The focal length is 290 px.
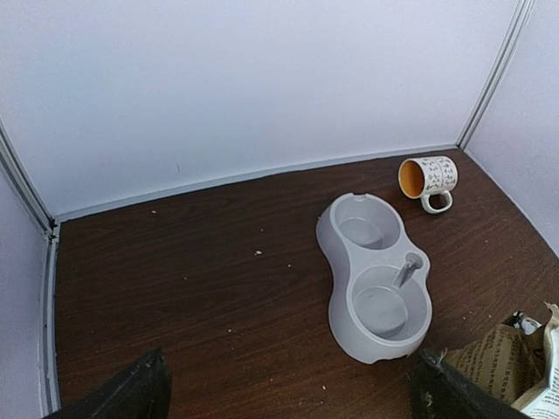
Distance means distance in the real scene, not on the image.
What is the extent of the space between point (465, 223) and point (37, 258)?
0.912 m

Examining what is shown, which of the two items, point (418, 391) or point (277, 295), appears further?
point (277, 295)

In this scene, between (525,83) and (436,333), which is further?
(525,83)

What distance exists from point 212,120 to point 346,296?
375mm

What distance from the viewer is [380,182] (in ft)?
2.117

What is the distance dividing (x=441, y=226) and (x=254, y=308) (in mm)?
430

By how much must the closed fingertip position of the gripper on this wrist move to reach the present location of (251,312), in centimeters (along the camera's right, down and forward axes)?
(-5.2, 8.3, 31.8)

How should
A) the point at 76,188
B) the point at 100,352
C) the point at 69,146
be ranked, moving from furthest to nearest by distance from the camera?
1. the point at 76,188
2. the point at 69,146
3. the point at 100,352

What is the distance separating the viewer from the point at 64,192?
1.509 ft

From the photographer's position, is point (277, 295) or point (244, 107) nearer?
point (277, 295)

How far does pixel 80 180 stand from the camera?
18.19 inches

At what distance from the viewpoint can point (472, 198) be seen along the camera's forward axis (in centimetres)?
66.0

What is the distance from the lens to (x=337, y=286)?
433mm

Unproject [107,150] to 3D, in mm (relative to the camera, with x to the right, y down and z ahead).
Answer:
(-320, -122, 450)

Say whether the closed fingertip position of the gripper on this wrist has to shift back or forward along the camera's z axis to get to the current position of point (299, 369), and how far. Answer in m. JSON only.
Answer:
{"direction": "forward", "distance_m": 0.270}

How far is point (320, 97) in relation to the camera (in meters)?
0.551

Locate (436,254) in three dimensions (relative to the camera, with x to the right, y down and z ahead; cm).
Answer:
(29.2, 7.0, 52.4)

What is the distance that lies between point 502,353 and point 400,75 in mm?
580

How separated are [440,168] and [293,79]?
0.361 m

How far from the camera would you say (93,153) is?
439 millimetres

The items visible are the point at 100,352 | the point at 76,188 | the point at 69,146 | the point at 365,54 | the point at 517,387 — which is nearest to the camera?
the point at 517,387

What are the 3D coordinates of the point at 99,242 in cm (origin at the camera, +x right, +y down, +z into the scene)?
(-33.4, 4.1, 45.0)

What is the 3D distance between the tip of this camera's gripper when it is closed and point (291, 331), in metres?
0.324

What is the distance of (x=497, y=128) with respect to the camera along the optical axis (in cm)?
73.1

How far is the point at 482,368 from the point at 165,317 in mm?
420

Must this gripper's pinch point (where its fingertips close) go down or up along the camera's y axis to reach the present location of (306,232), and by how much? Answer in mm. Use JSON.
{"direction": "up", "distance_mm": 29}

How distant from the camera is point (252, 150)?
0.588m
